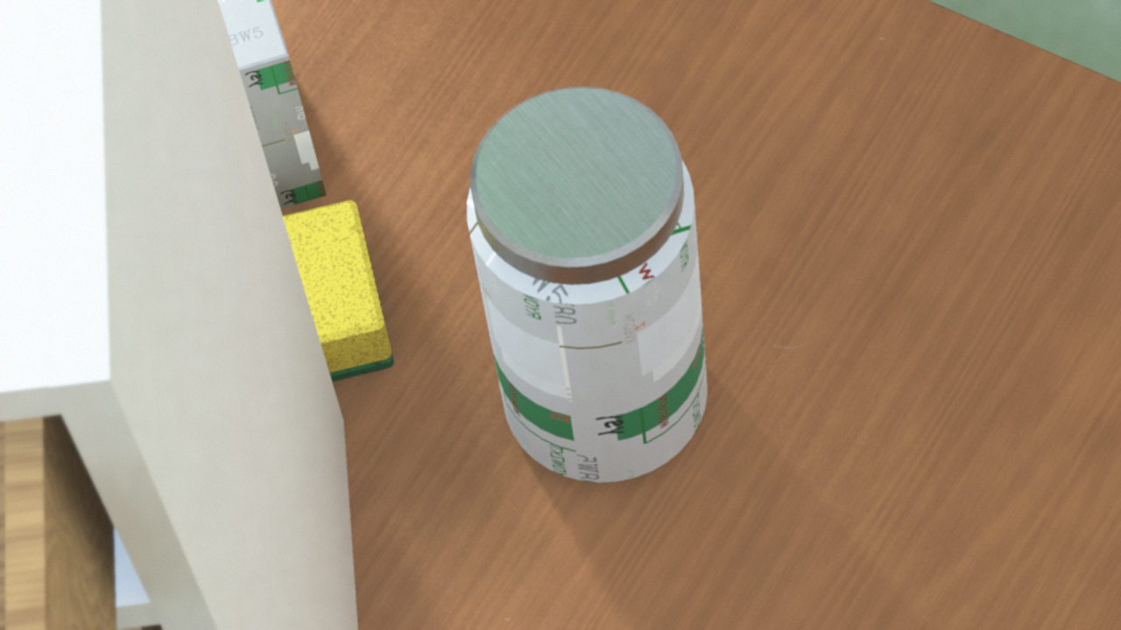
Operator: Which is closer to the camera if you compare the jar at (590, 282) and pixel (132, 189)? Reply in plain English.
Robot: In the comparison between the jar at (590, 282) and pixel (132, 189), the closer to the camera is pixel (132, 189).
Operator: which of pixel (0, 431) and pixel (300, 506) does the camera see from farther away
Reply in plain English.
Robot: Measured from the camera, the farther of pixel (0, 431) and pixel (300, 506) is pixel (300, 506).
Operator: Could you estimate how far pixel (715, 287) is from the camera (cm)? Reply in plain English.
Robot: The photo places pixel (715, 287) at a depth of 108.9 cm.
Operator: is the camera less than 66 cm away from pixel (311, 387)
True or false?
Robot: false
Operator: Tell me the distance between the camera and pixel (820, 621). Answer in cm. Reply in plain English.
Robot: The camera sees pixel (820, 621) at a depth of 102.1 cm.
